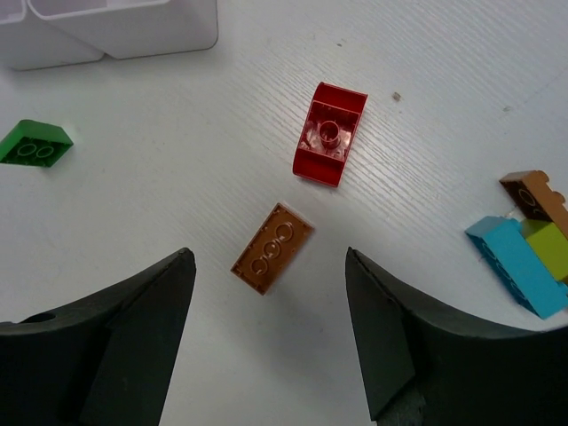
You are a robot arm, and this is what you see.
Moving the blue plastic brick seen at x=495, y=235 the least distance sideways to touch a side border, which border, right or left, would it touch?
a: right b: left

a

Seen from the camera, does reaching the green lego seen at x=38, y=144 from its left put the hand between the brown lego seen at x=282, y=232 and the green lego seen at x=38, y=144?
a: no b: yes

a

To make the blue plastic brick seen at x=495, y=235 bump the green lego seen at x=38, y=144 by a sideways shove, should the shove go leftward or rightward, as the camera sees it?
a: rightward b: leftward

b

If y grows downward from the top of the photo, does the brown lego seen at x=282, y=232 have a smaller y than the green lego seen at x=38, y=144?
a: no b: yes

a

